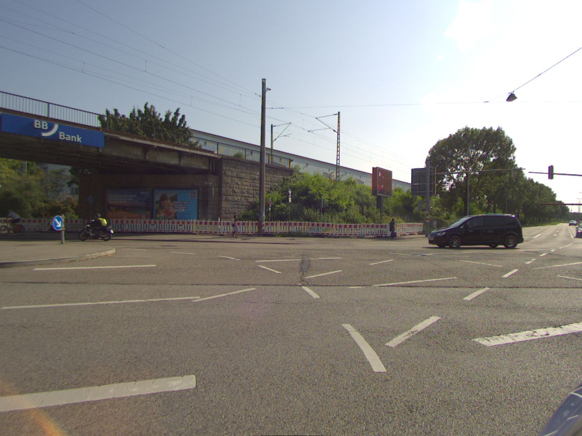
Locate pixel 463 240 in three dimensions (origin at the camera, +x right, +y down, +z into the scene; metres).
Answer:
(8.22, 1.03, 17.16)

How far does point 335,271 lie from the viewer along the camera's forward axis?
29.4 ft

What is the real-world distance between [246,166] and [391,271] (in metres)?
24.7

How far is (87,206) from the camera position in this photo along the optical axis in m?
29.6

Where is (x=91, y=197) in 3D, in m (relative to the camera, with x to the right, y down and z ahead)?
(-15.32, -1.48, 27.80)

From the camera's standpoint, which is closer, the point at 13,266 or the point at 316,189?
the point at 13,266

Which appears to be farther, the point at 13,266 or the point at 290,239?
the point at 290,239

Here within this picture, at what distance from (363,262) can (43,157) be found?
25452mm

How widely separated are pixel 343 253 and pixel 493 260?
192 inches

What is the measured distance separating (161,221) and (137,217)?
2.50 metres

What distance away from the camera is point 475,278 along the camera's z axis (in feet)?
26.7

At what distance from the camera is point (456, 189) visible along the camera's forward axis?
148ft

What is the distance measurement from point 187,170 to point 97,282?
23977 millimetres

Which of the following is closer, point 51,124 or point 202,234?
point 51,124

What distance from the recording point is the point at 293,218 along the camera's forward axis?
30.2m

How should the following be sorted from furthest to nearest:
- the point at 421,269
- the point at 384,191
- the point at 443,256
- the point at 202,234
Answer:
1. the point at 384,191
2. the point at 202,234
3. the point at 443,256
4. the point at 421,269

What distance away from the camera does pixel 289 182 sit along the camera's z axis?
3478 centimetres

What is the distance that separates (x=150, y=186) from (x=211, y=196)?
5.01 m

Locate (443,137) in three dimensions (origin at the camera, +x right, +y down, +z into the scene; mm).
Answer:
(19852, -10009, 46720)

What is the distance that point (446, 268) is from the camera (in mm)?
9484

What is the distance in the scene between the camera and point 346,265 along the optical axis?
10124mm

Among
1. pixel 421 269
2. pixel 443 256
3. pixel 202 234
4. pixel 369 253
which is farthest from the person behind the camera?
pixel 202 234

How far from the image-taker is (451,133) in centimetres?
4591
